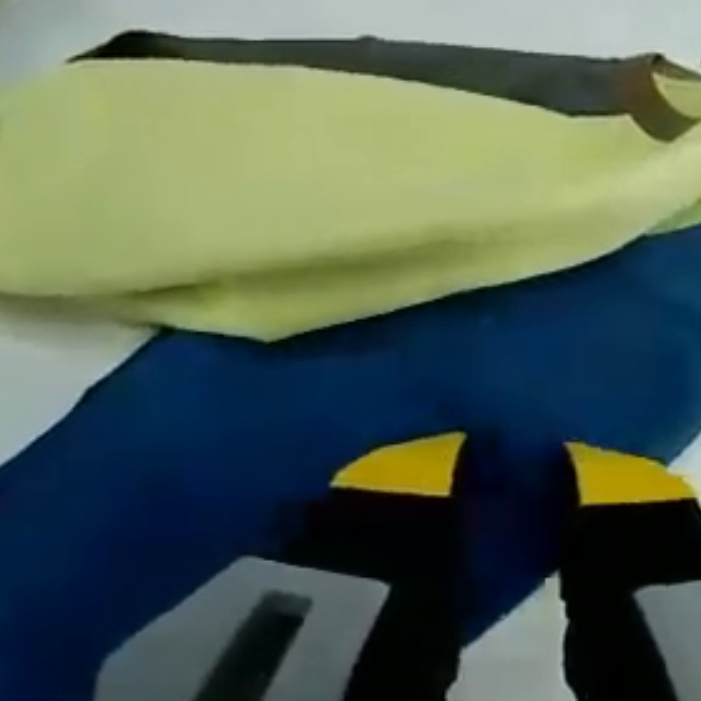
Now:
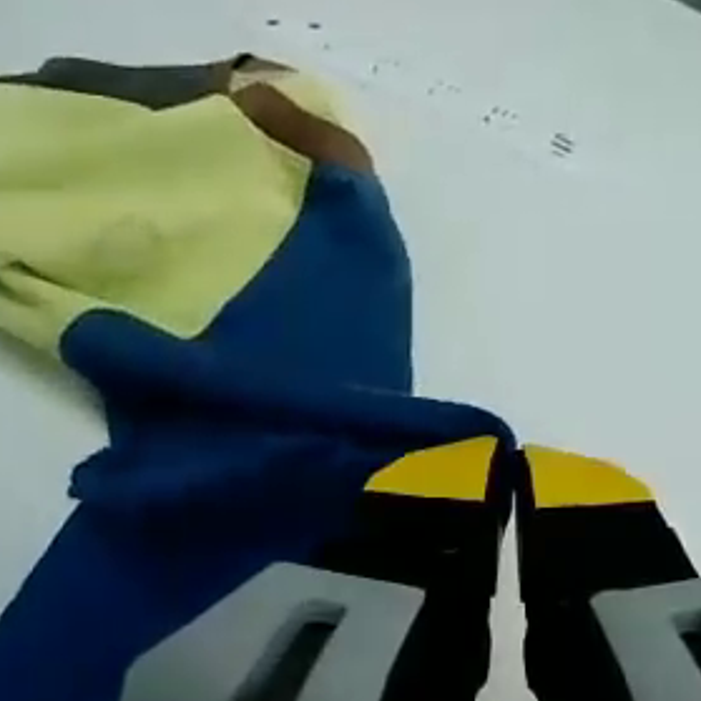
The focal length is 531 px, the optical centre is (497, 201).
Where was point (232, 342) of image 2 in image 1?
hidden
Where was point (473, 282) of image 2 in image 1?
hidden
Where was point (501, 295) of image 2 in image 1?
hidden
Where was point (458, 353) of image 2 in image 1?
hidden
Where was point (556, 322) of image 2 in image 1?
out of view
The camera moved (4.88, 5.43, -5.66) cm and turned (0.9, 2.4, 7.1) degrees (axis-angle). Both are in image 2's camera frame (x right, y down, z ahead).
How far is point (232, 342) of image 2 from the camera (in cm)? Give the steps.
Match in image 1: hidden, so can't triangulate
Depth by eye: about 13.4 cm
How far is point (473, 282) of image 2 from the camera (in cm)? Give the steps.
Match in image 1: hidden, so can't triangulate
Depth by eye: about 16.5 cm
